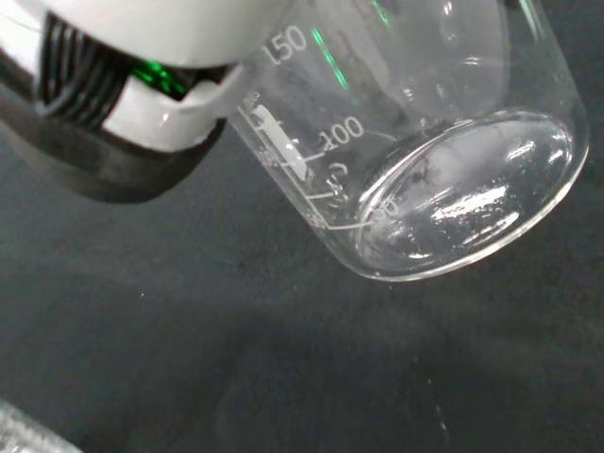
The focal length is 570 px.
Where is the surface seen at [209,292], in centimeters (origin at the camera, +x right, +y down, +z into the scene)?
(-3.6, 2.4, 21.7)

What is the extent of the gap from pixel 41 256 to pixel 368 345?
6.88 inches

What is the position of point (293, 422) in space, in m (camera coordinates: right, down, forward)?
(-0.003, 0.057, 0.168)

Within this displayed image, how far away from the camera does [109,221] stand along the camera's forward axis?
274mm

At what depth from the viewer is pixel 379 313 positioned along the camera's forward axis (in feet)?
0.600

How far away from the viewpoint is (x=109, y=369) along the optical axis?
0.683 ft

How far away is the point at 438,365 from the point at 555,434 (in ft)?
0.112

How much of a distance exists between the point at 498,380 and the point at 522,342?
1.3 centimetres

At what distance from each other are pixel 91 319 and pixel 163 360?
0.047 meters

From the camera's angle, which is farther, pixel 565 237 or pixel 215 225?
pixel 215 225

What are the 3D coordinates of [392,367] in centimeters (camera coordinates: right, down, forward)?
(2.5, 4.1, 16.8)

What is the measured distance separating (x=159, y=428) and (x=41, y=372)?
0.217 ft

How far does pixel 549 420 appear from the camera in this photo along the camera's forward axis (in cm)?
14.3

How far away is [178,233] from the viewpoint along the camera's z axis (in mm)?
248

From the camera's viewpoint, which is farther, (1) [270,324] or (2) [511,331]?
(1) [270,324]

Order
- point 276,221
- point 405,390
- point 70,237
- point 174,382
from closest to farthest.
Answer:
point 405,390 < point 174,382 < point 276,221 < point 70,237

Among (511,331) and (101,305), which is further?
(101,305)

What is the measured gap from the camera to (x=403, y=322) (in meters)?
0.177

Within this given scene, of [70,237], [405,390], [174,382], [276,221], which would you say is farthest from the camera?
[70,237]

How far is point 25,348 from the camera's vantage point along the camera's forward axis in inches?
9.17

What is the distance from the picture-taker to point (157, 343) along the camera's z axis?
209 millimetres

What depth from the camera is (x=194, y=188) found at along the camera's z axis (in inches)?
10.52

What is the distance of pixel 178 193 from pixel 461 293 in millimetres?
145
